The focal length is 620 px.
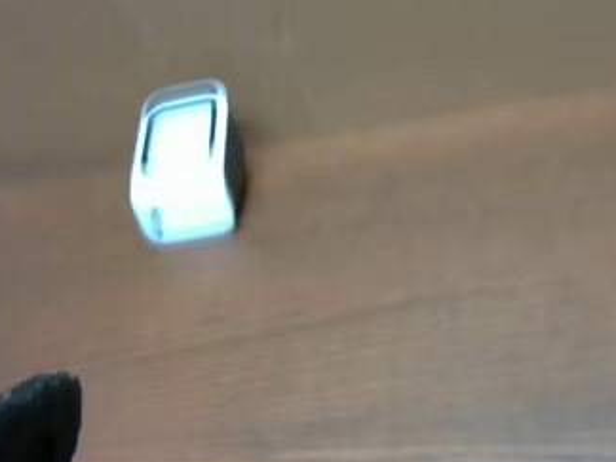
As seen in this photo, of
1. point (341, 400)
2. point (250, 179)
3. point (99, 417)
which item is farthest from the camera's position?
point (250, 179)

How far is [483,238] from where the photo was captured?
479 mm

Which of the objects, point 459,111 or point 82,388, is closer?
point 82,388

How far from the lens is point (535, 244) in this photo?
457 millimetres

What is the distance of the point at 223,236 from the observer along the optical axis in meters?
0.580

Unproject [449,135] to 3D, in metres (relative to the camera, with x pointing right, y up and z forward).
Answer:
(0.142, 0.095, 0.600)

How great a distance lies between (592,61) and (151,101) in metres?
0.470

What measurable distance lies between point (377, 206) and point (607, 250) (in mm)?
198

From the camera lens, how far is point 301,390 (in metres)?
0.424

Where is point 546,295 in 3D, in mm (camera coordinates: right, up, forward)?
(166, -45, 419)

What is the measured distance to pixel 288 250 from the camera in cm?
53.8

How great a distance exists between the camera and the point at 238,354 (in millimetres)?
466

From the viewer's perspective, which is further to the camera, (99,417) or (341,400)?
(99,417)

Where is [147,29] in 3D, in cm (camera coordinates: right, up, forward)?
(-16.3, 20.7, 63.8)

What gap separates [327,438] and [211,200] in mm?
247

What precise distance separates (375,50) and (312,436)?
380 mm

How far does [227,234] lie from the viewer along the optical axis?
0.581 meters

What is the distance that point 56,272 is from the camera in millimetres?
616

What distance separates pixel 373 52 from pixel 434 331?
311 millimetres

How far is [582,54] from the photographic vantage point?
57.0 centimetres

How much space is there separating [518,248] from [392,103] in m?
0.247

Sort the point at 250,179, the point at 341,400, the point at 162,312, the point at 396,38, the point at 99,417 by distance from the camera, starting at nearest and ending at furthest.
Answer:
the point at 341,400, the point at 99,417, the point at 162,312, the point at 396,38, the point at 250,179

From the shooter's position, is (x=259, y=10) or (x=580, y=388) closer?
(x=580, y=388)
